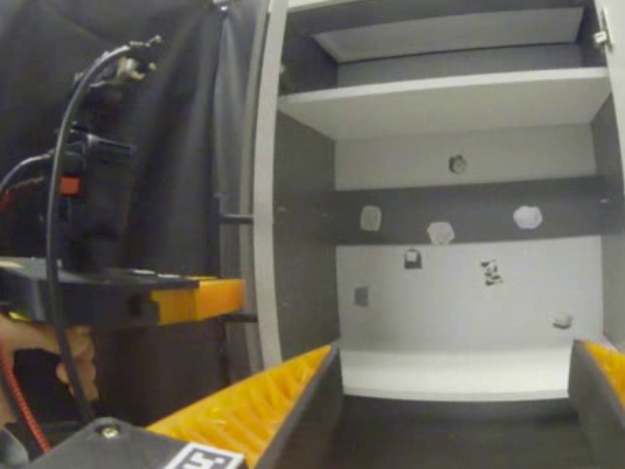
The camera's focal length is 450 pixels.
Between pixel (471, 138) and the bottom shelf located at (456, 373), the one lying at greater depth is pixel (471, 138).
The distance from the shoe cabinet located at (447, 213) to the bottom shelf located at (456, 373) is 37.1 cm.
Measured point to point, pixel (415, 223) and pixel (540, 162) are 29.7 cm apart.
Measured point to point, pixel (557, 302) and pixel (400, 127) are 51.4 cm apart.
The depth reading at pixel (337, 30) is 71.9 cm.
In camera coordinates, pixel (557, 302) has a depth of 77.5 cm.
